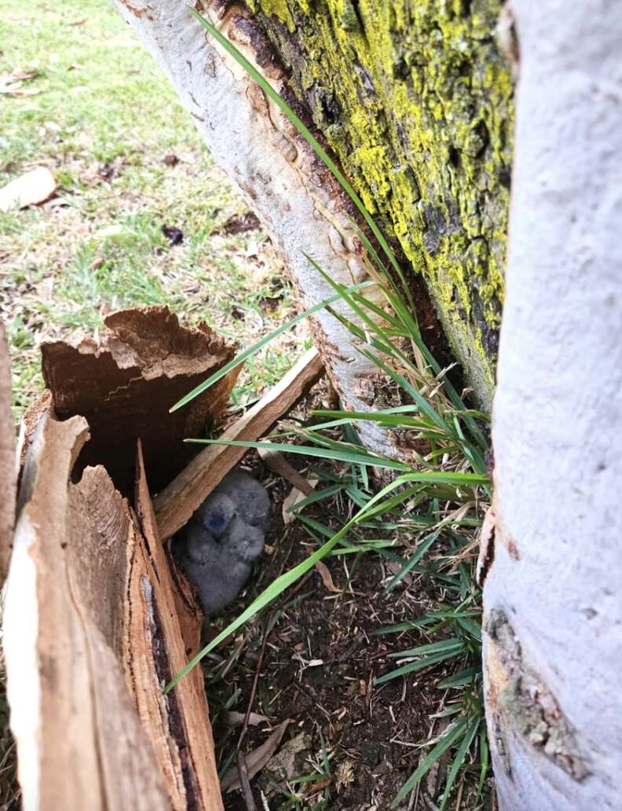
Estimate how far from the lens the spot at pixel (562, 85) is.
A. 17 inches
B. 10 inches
A. 17 inches
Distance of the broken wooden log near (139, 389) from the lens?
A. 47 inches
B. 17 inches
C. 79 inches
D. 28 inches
D. 28 inches
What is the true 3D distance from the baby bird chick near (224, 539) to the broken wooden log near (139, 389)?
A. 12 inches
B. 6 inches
B. 6 inches
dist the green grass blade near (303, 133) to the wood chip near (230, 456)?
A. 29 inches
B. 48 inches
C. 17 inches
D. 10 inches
D. 10 inches
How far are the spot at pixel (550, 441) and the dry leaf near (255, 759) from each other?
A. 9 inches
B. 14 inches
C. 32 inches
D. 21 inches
B. 14 inches
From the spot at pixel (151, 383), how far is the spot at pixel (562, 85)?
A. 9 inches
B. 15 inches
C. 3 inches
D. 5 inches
B. 15 inches
